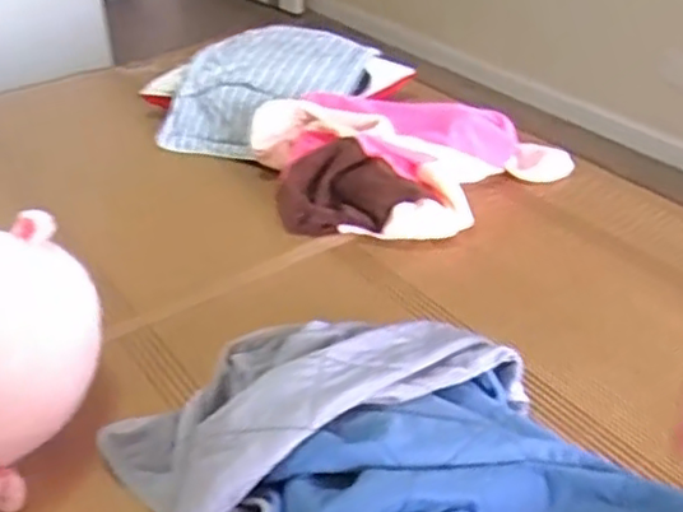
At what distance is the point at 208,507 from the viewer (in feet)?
2.421

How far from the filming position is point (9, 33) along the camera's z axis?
2.474 meters

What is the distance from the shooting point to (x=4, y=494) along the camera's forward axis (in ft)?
2.678

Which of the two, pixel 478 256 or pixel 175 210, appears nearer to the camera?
pixel 478 256

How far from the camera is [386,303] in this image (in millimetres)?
1073

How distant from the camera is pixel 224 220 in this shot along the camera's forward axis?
1257 millimetres

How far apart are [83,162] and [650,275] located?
0.928 meters

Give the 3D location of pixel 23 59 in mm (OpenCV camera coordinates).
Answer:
(-954, -592, 2514)

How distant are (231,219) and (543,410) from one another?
577 millimetres

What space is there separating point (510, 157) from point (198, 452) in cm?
74.5

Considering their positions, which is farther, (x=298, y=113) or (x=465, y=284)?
(x=298, y=113)

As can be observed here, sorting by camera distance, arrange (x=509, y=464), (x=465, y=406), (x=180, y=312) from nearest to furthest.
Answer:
(x=509, y=464), (x=465, y=406), (x=180, y=312)

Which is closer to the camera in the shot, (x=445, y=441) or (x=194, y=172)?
(x=445, y=441)

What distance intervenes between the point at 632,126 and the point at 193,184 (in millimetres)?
1723

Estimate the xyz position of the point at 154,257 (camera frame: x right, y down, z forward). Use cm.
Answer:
(-27.0, 0.3, 120.0)

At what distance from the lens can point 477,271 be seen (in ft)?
3.690

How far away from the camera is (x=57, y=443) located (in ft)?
2.871

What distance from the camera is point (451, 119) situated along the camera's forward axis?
1.283 metres

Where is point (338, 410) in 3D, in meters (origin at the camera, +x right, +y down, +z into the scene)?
(-0.003, 0.144, 0.762)

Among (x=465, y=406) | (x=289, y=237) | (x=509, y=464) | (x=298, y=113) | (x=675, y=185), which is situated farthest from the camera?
(x=675, y=185)

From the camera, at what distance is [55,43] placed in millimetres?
2539

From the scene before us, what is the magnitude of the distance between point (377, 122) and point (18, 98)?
67.9 cm

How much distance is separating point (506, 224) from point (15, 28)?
6.114 ft
